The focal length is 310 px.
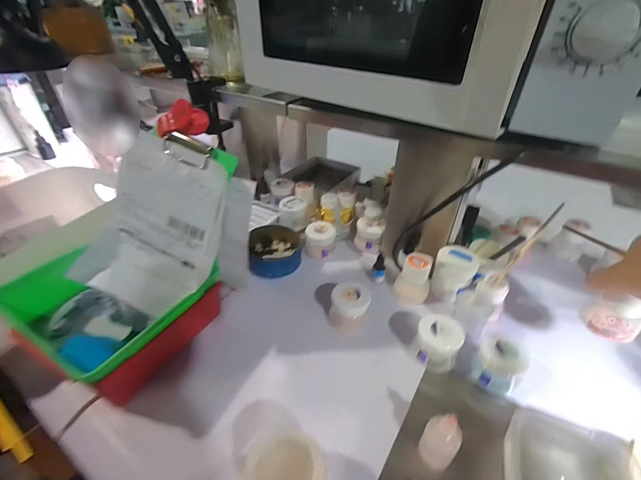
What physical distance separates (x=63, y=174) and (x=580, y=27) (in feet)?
2.273

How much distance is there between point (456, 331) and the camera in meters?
0.359

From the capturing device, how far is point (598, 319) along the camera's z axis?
0.342 meters

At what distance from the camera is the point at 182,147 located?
13.93 inches

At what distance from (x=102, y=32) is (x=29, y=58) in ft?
0.788

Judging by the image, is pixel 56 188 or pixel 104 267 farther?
pixel 56 188

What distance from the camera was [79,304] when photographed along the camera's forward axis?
1.170 ft

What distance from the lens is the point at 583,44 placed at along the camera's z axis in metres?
0.245

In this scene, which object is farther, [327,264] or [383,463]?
[327,264]

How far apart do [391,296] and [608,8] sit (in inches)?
14.39

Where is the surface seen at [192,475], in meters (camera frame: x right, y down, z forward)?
(-0.118, 0.217, 0.289)

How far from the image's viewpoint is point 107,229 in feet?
1.304

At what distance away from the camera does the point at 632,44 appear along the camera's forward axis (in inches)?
9.07

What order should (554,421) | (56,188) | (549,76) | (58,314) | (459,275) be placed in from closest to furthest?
1. (549,76)
2. (554,421)
3. (58,314)
4. (459,275)
5. (56,188)

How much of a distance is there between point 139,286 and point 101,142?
2.296 feet

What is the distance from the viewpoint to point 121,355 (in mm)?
293

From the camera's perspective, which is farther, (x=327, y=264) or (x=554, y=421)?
(x=327, y=264)

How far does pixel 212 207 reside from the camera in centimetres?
34.4

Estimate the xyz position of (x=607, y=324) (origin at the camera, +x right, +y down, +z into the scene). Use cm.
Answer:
(30.9, 9.1, 33.6)

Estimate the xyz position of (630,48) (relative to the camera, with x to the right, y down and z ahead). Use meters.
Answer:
(0.230, -0.143, 0.232)

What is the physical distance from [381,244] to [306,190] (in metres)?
0.190

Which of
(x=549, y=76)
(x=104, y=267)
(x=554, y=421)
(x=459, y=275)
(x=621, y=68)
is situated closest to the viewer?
(x=621, y=68)

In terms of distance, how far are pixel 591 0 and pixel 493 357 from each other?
0.326 metres
